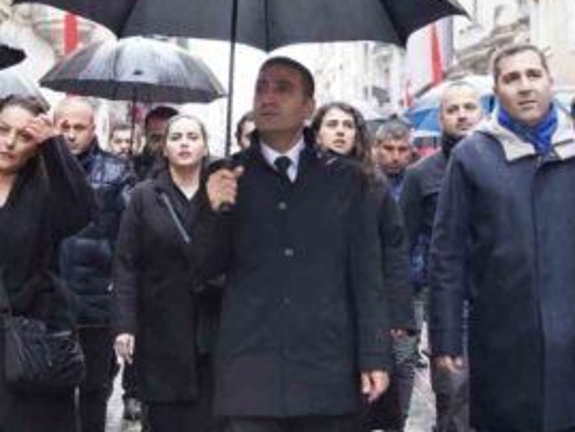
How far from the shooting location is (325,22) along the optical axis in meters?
4.91

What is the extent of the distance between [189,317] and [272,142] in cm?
165

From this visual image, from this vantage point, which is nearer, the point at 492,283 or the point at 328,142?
the point at 492,283

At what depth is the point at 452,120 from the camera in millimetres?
6733

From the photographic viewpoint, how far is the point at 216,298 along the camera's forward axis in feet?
18.0

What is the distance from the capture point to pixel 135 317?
5680 millimetres

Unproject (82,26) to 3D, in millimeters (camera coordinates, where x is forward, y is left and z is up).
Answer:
(43177, 7030, 6478)

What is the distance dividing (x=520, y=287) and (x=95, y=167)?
3.41 meters

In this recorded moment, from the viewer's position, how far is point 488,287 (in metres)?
4.53

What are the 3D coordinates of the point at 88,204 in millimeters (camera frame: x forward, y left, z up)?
(4809, 758, 45)

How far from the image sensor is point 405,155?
25.8ft

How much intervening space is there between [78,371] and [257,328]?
0.86 metres

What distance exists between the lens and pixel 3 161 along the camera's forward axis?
464 cm

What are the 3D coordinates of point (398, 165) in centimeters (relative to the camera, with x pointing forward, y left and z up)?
(786, -68, 31)

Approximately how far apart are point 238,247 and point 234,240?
3 centimetres

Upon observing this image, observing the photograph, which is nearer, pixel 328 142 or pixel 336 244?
pixel 336 244

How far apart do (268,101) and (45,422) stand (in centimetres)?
149

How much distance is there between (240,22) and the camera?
5.01 m

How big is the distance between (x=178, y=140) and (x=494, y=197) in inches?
80.9

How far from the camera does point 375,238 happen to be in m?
4.31
